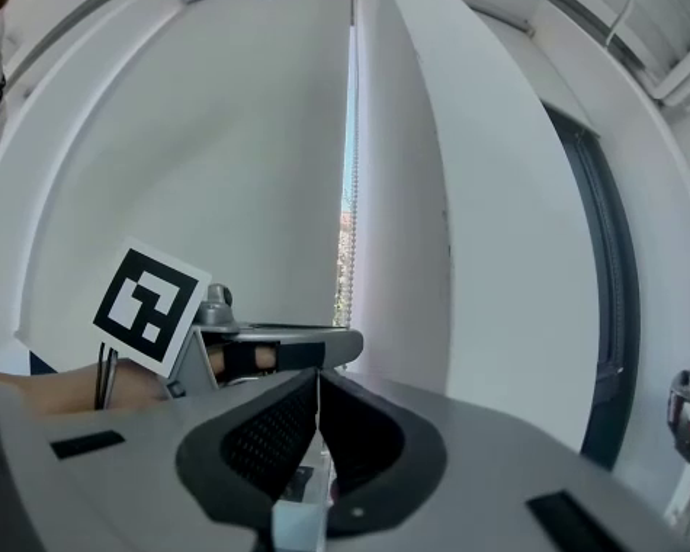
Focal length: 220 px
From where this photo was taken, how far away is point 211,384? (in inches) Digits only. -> 4.2
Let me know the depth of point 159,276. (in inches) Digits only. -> 4.0
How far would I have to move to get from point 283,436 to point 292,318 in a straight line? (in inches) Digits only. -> 7.5
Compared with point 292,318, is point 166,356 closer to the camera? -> Yes
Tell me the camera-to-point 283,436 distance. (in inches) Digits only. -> 3.2
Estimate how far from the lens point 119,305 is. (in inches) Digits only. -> 3.5
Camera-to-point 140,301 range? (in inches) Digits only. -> 3.7
